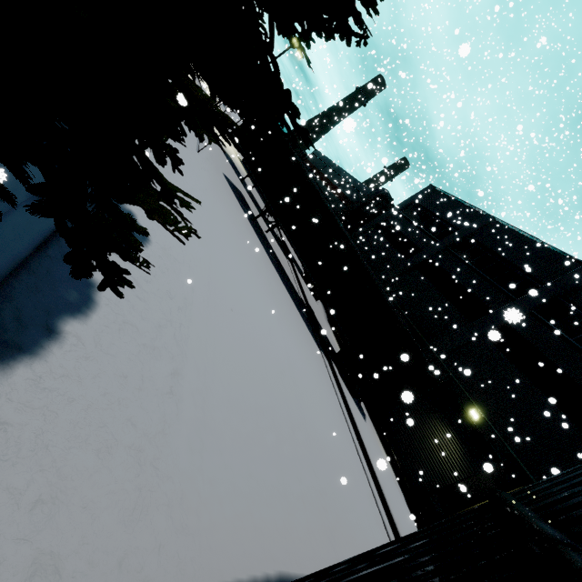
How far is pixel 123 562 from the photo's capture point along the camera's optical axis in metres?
2.30

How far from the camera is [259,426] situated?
17.9ft

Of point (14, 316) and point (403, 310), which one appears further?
point (403, 310)

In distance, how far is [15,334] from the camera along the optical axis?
2.48 meters

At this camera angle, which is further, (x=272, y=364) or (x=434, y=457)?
(x=434, y=457)

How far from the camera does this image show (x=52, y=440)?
2.31 m

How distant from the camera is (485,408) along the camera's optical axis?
15211 mm

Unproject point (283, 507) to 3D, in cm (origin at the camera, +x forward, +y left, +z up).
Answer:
(476, 13, -355)

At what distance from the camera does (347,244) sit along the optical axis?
14.6 meters

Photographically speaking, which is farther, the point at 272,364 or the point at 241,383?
the point at 272,364

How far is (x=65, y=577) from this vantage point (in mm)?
1965

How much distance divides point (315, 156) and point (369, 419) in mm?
48677

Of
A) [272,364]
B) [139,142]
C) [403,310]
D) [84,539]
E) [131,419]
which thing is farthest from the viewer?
[403,310]

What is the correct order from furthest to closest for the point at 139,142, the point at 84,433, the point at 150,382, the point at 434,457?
the point at 434,457, the point at 139,142, the point at 150,382, the point at 84,433

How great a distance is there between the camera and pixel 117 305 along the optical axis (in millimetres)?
3717

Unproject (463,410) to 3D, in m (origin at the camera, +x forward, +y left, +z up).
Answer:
(15.97, -9.46, -6.56)

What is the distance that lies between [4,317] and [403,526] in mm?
12060

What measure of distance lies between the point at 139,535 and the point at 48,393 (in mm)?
1446

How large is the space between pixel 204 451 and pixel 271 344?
4.74m

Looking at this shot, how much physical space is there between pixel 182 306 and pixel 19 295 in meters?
2.56

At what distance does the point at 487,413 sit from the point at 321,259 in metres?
11.7

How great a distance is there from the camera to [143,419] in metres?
3.15

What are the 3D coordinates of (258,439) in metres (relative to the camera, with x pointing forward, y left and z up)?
(5.19, 0.58, -2.65)
